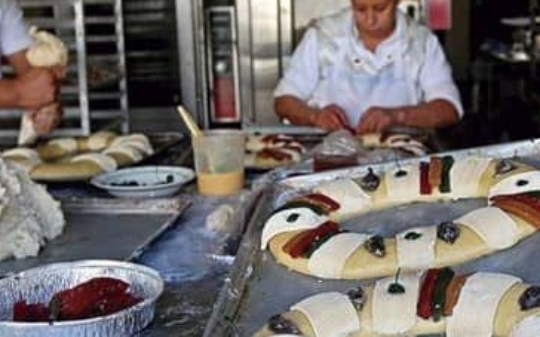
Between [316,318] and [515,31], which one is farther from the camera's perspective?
[515,31]

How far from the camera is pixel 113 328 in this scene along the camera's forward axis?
1392 mm

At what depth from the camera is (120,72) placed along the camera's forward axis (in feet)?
13.6

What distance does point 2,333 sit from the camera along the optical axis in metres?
1.38

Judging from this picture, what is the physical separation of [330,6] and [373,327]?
13.1 feet

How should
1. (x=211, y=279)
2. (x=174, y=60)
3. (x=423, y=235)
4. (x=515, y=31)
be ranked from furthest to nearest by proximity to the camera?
(x=515, y=31) → (x=174, y=60) → (x=211, y=279) → (x=423, y=235)

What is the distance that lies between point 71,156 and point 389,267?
1590 millimetres

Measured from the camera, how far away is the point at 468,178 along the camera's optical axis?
1.67 metres

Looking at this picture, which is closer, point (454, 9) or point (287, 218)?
point (287, 218)

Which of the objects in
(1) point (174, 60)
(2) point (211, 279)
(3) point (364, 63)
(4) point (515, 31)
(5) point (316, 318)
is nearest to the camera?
(5) point (316, 318)

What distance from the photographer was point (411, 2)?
16.0ft

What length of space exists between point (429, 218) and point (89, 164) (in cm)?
128

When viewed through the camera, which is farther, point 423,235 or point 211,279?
point 211,279

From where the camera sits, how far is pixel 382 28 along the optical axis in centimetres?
322

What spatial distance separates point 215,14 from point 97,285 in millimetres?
3956

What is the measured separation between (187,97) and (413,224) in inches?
151

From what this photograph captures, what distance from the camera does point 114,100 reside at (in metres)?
5.08

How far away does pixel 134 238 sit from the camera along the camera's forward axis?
2.01 metres

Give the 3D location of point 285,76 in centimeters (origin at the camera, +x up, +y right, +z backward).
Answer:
(38, 7, -345)

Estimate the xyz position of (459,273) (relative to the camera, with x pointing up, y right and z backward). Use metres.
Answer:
(-0.17, 0.31, -1.34)

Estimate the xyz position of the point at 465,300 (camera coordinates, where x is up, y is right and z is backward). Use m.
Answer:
(-0.19, 0.29, -1.20)

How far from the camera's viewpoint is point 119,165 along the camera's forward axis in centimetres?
263

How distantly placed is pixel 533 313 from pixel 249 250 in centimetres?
55
